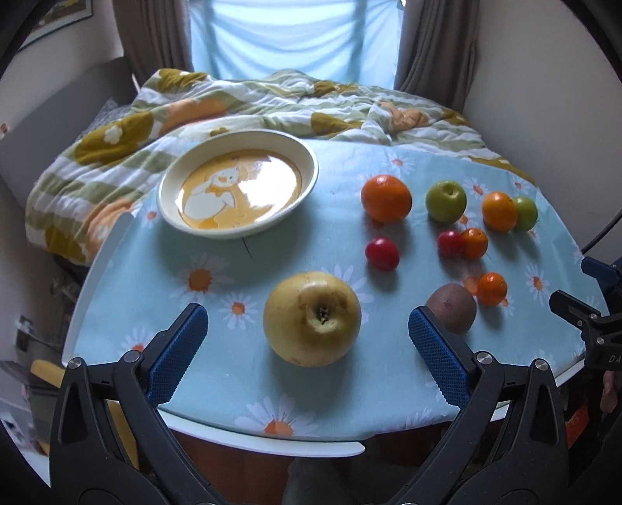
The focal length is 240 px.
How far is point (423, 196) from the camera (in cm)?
29.8
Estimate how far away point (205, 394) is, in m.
0.149
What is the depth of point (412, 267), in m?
0.230
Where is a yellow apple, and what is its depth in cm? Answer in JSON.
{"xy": [311, 318], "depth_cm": 14.2}
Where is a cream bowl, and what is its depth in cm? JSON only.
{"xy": [194, 229], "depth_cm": 20.8}
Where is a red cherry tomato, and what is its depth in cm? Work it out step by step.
Pixel: (382, 254)
Opposite edges: (364, 254), (399, 254)
Size in the image = 399 − 364 = 35 px
Actual size ≈ 3.3 cm
Distance from the camera = focal length × actual size / size in the image = 240 × 3.3 / 35 = 22.6 cm
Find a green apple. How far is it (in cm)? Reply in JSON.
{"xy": [445, 201], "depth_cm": 23.8}
